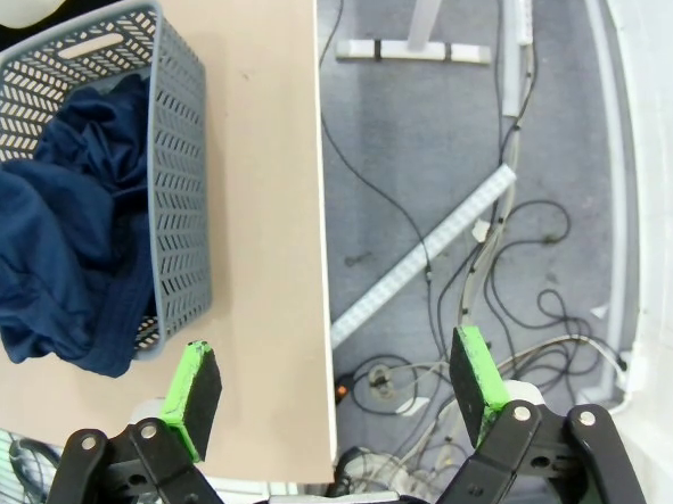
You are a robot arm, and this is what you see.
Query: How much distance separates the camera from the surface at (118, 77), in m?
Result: About 0.416 m
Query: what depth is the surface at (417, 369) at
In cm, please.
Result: About 130.3 cm
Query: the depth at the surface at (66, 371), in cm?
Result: About 45.1 cm
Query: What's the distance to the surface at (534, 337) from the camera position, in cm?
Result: About 123.4 cm
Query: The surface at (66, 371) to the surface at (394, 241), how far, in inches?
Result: About 38.9 in
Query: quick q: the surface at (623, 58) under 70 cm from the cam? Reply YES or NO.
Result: NO
